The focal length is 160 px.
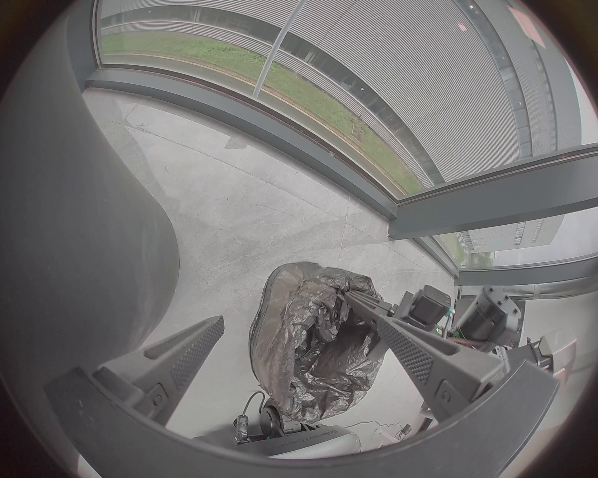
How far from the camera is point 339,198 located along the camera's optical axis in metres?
0.535

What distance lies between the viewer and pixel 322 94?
13.18 inches

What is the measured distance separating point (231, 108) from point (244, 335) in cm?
59.1

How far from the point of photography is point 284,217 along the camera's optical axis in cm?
43.3

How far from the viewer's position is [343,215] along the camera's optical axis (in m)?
0.535

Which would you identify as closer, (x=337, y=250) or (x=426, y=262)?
(x=337, y=250)

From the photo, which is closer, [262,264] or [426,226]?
[262,264]

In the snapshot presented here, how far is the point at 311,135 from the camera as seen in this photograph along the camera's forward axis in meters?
0.446

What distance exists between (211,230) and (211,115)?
32.7cm

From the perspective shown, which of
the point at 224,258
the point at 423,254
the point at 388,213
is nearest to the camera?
the point at 224,258

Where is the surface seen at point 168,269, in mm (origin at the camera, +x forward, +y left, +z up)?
(213, 210, -47)

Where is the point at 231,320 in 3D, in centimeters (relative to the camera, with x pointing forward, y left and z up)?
(34.4, 16.3, -19.1)

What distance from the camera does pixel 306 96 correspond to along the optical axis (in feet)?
1.150

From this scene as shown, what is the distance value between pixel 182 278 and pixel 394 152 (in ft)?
2.318

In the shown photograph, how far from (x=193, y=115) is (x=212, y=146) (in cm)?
12.4

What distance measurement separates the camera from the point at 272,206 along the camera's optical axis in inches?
16.48

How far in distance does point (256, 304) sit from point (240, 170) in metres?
0.344

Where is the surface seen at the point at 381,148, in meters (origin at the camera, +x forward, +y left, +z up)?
(0.454, -0.267, 0.303)

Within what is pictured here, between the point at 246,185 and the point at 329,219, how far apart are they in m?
0.265

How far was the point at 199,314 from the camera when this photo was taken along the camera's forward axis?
0.312 m

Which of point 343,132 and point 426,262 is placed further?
point 426,262

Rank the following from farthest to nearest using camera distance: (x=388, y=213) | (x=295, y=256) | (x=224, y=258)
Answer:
(x=388, y=213) > (x=295, y=256) > (x=224, y=258)

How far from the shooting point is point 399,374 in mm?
667
